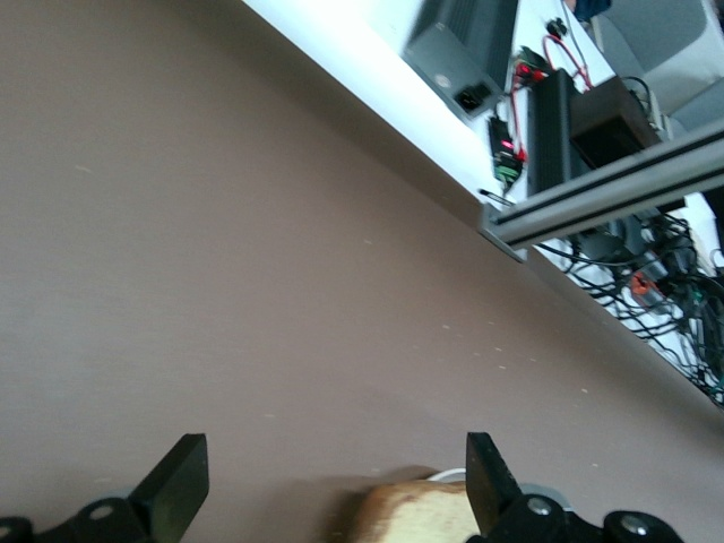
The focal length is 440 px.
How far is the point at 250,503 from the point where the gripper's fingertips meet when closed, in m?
0.136

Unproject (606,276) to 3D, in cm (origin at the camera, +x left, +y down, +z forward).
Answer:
(-38.2, 0.0, 69.0)

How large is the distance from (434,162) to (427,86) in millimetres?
115

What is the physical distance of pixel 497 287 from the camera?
487 mm

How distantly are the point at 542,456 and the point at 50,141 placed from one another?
50.6cm

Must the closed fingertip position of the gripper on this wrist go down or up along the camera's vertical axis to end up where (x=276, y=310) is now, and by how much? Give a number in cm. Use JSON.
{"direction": "up", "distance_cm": 3.9}

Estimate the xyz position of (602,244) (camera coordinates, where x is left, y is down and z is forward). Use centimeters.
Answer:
(-34.2, -4.6, 62.9)

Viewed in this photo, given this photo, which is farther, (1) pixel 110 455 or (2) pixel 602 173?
(2) pixel 602 173

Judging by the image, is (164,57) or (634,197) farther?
(634,197)

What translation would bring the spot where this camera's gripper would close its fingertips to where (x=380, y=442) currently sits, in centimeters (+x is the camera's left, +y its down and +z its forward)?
(-2.2, 6.5, 17.0)

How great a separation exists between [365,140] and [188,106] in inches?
6.41

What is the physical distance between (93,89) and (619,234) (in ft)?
2.126

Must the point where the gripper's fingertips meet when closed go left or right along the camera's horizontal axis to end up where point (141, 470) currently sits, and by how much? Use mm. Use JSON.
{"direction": "left", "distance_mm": 108}

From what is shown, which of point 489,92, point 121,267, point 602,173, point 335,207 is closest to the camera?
point 121,267

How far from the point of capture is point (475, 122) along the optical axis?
1.865ft

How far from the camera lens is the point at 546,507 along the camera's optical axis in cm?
10.1

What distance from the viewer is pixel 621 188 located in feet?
1.300

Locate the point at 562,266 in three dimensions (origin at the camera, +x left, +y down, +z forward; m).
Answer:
(-0.273, -0.014, 0.604)

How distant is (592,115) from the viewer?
0.620 metres

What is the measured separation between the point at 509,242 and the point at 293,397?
1.039 feet

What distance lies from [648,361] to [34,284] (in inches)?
32.89

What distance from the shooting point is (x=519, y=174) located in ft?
1.938

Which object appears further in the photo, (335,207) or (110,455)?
(335,207)

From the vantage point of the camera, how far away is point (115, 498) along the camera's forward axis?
110 mm

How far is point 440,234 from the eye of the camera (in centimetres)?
44.2

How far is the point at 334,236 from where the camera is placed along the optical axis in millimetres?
353

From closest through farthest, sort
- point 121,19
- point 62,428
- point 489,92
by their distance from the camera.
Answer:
point 62,428 < point 121,19 < point 489,92
